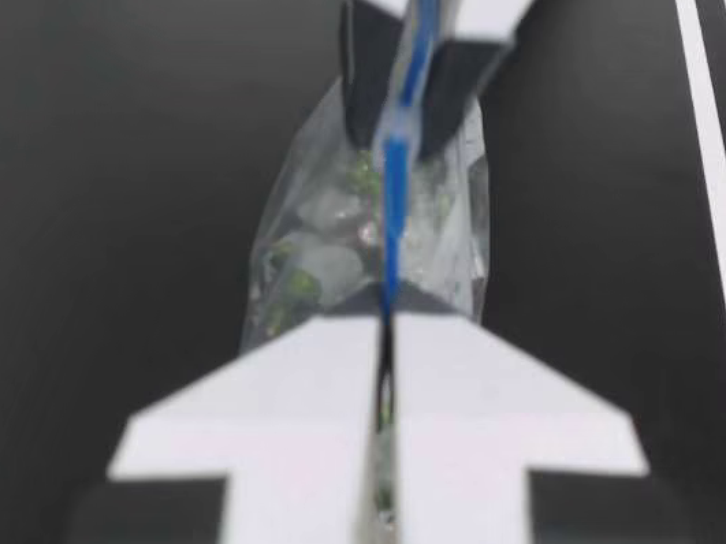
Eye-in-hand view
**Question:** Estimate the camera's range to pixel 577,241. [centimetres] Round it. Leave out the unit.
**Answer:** 34

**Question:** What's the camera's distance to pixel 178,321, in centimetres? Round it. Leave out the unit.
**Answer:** 31

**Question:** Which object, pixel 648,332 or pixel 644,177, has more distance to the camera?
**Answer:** pixel 644,177

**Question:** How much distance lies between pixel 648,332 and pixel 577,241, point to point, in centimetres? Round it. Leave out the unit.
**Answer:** 5

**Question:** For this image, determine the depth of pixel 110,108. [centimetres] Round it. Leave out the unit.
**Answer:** 37

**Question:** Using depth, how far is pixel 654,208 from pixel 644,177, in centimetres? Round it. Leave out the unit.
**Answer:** 2

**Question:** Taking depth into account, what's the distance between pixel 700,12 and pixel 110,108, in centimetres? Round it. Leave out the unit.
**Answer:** 30

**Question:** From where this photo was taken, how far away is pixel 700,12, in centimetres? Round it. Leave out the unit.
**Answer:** 45

